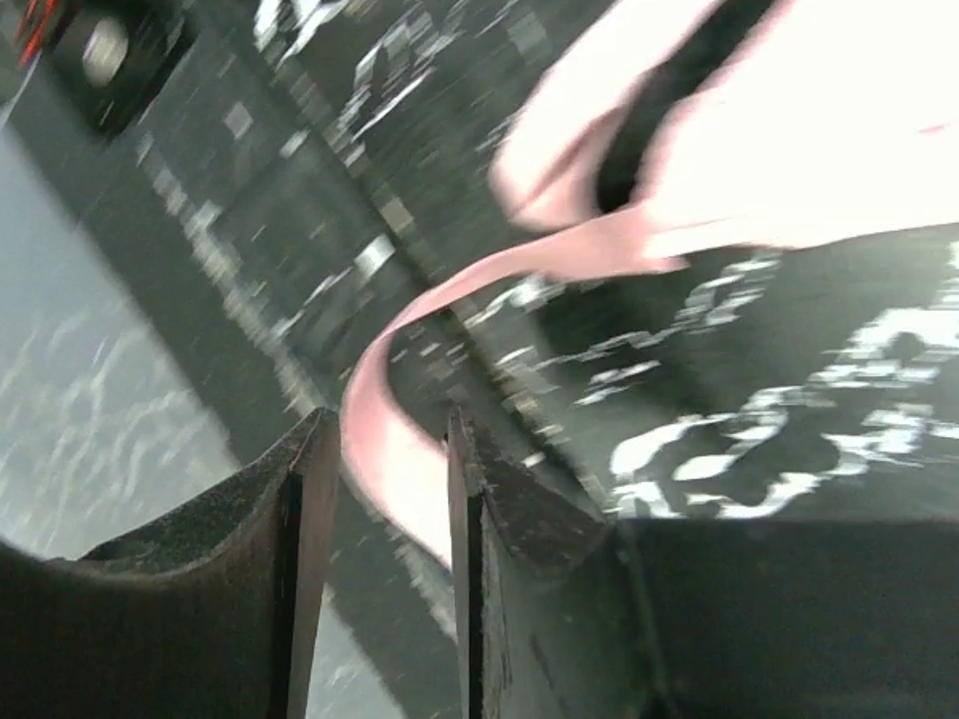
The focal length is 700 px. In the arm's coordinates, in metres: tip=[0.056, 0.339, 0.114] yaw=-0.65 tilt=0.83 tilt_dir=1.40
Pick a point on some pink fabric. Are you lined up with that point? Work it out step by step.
Pink fabric: at (897, 114)
Spot straight below the gripper: (529, 351)
Gap right in the image ≈ 0.100 m
Gap up in the image ≈ 0.072 m
Image right, in the arm's axes = (cos(yaw), sin(yaw)) = (cos(-0.65), sin(-0.65)) = (0.796, -0.605)
Image up, in the arm's axes = (-sin(yaw), cos(yaw)) = (0.605, 0.796)
Move = gap right * image right + gap up * image up = 0.100 * (0.796, -0.605) + 0.072 * (0.605, 0.796) = (0.123, -0.003) m
New position = tip + move = (0.056, 0.339) + (0.123, -0.003) = (0.179, 0.336) m
Distance to move = sqrt(0.123^2 + (-0.003)^2) = 0.123 m
Lined up (within 0.02 m)? 0.123 >= 0.02, so no
